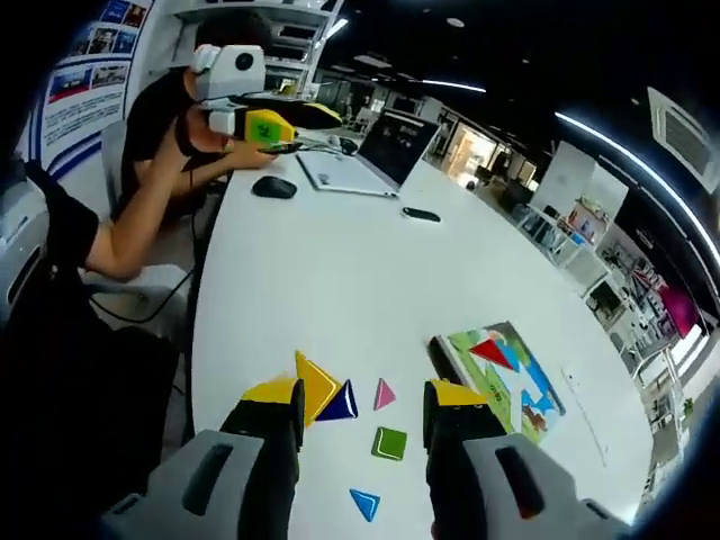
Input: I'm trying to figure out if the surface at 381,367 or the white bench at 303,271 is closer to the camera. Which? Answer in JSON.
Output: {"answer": "surface at 381,367"}
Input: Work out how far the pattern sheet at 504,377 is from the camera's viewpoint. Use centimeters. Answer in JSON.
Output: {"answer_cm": 25.4}
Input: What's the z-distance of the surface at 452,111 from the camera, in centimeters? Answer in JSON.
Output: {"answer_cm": 431.1}
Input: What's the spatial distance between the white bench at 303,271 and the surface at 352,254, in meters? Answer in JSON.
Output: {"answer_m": 0.099}
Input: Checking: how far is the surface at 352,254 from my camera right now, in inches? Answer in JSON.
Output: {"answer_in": 15.6}
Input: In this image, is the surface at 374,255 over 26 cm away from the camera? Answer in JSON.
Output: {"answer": true}
